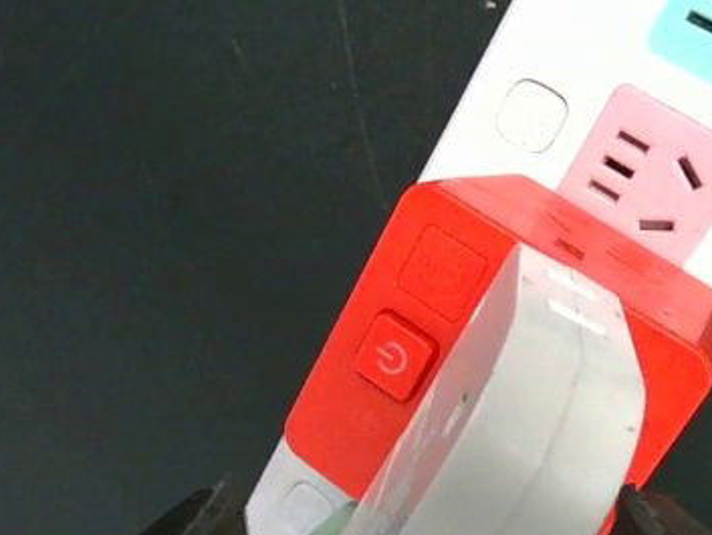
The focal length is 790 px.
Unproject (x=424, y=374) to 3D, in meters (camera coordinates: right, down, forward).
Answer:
(0.012, 0.018, 0.135)

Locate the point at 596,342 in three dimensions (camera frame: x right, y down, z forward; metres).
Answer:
(0.027, 0.008, 0.086)

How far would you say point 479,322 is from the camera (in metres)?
0.110

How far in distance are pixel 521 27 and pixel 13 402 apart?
0.249 m

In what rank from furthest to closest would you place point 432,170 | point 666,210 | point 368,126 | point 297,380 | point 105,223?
point 105,223
point 297,380
point 368,126
point 432,170
point 666,210

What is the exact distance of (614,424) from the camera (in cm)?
7.7

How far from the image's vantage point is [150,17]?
0.890ft

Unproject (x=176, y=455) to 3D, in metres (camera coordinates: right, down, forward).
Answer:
(-0.063, 0.066, 0.286)

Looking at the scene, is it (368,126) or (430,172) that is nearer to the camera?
(430,172)

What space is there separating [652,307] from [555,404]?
0.059 meters

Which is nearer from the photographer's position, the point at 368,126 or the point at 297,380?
the point at 368,126

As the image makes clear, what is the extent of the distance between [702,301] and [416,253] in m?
0.061

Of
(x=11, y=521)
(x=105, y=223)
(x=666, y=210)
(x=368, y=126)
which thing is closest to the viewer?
(x=666, y=210)

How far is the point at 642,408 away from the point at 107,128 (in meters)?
0.244

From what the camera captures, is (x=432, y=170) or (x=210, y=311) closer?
(x=432, y=170)

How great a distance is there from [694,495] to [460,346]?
12.6cm

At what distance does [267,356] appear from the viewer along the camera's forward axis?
263mm

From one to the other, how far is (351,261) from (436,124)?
0.049m

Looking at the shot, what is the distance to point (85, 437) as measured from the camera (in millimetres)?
306

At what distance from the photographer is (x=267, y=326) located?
0.261 m

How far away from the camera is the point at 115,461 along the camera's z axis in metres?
0.300

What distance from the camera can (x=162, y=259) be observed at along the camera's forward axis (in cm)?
27.9

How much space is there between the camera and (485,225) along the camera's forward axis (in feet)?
0.423
